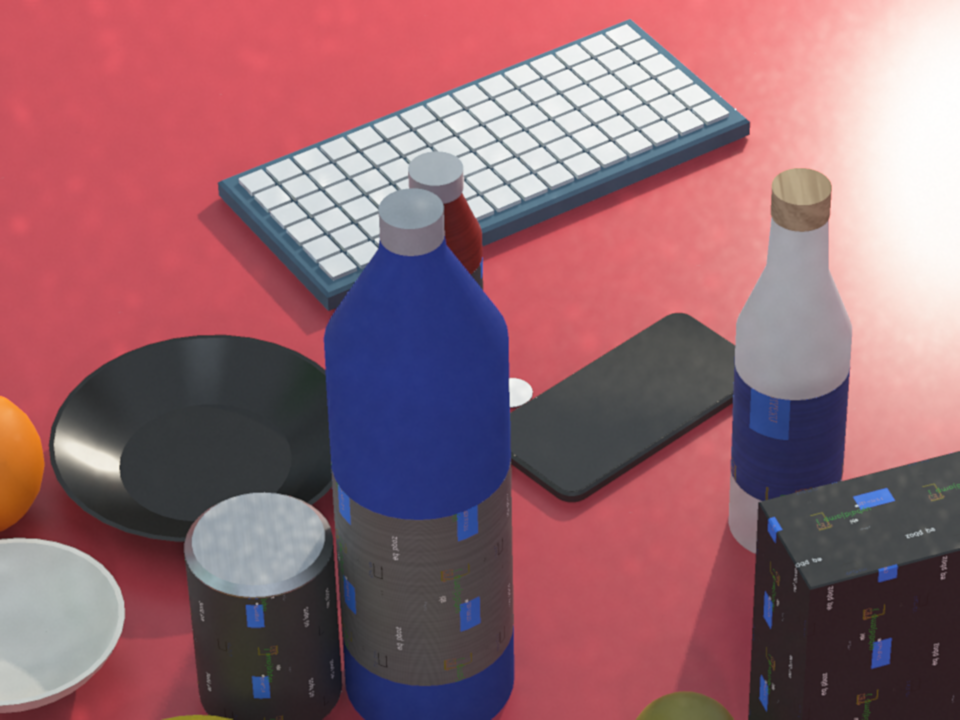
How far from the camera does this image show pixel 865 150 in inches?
84.75

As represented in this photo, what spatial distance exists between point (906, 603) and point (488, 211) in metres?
0.55

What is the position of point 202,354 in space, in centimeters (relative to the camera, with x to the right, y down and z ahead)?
(-15.7, -0.3, 199.2)

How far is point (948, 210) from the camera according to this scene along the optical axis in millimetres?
2107

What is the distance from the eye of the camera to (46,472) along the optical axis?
1.95 m

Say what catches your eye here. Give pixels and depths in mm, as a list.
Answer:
- phone [623, 407]: 1967 mm
- keyboard [506, 144]: 2137 mm

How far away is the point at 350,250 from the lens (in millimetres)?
2062

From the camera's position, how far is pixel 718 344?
2006mm

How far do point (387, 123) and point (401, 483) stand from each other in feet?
1.71

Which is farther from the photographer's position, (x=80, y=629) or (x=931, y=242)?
(x=931, y=242)

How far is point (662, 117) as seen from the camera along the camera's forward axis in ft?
7.08

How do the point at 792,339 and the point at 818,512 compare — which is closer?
the point at 818,512

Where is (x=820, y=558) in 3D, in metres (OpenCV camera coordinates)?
(0.155, 0.090, 1.603)

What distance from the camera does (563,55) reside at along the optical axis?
2.20m

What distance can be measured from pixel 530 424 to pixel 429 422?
0.31 metres

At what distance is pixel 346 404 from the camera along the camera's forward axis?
65.39 inches

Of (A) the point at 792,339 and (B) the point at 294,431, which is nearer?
(A) the point at 792,339

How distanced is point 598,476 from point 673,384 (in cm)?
8.7
